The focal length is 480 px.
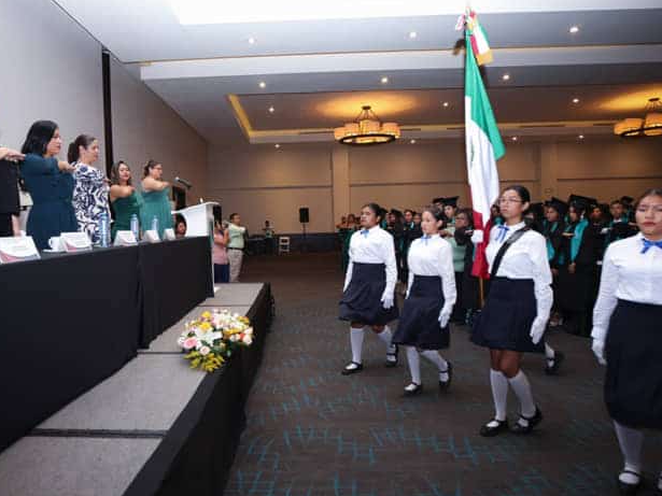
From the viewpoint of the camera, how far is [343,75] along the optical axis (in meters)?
9.55

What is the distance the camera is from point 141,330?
3.09m

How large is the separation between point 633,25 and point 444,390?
6868 mm

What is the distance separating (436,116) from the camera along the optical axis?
1587 centimetres

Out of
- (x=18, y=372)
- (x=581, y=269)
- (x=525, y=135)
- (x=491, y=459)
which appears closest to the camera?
(x=18, y=372)

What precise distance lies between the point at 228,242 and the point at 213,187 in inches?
435

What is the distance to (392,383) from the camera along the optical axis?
4.19 m

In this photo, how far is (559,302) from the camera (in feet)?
21.4

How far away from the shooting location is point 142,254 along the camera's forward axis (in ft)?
10.2

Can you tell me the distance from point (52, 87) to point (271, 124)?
33.6ft

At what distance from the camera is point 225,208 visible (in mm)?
19647

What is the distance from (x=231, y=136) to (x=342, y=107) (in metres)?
4.44

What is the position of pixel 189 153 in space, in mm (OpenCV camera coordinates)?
(-4368, -2910, 14720)

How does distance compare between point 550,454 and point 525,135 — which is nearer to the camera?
point 550,454

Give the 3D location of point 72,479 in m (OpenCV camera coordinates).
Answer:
(-0.81, 0.73, 1.42)

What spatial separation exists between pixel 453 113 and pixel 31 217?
46.4ft

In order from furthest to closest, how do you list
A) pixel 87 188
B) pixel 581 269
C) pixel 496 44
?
1. pixel 496 44
2. pixel 581 269
3. pixel 87 188

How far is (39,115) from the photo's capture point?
572cm

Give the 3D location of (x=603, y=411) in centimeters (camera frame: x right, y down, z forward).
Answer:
(190, 116, 356)

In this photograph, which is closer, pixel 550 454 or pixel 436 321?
pixel 550 454

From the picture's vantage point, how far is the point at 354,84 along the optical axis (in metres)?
10.3

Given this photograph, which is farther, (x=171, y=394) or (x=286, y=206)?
(x=286, y=206)

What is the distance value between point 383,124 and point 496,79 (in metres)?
5.12
